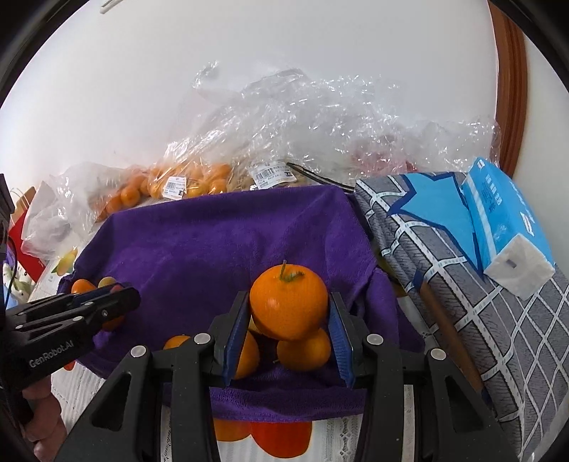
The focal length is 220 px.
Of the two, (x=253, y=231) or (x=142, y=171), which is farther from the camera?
(x=142, y=171)

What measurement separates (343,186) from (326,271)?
12.0 centimetres

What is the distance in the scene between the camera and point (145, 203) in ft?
1.12

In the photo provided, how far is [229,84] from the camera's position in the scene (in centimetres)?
29.0

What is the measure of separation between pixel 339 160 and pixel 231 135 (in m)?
0.18

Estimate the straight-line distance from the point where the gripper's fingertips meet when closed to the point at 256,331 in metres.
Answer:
0.04

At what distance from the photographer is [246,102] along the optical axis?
0.985ft

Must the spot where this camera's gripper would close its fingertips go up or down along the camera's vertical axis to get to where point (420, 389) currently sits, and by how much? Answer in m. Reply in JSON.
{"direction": "down", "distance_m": 0.019}

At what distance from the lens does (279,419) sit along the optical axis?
0.10 metres

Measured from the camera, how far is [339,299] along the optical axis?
0.352ft

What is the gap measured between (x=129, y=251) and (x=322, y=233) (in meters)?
0.24

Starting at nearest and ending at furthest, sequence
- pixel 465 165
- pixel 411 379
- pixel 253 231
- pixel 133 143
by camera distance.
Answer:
1. pixel 411 379
2. pixel 253 231
3. pixel 465 165
4. pixel 133 143

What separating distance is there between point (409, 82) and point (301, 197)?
0.30 m

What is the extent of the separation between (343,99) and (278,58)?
0.417 feet

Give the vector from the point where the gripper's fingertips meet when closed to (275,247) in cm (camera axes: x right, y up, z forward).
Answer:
(-1.3, 3.1, 7.6)

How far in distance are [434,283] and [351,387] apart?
0.336ft

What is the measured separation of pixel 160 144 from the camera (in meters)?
0.35

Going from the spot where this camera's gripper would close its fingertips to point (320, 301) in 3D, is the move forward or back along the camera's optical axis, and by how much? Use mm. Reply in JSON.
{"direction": "back", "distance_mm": 23}

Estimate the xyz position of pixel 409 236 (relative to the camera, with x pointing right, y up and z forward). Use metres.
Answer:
(0.092, 0.004, 0.149)

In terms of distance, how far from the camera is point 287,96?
0.949 ft

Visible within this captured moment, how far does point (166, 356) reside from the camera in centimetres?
6.8

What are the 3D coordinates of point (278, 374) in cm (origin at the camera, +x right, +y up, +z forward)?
(-0.7, -8.8, 12.7)

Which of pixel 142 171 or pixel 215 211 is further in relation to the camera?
pixel 142 171

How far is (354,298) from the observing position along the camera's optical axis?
0.439ft

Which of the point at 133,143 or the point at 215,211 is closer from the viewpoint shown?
the point at 215,211

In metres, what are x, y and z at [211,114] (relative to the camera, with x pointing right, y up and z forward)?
(-0.133, 0.221, 0.315)

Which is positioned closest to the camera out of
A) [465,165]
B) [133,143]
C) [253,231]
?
[253,231]
